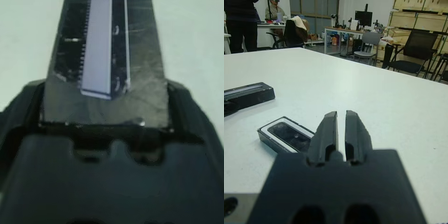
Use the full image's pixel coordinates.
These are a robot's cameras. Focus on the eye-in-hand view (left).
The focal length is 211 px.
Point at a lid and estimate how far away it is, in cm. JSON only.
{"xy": [104, 44], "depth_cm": 9.8}
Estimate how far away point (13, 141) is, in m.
0.070
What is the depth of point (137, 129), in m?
0.076
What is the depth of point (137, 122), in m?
0.076
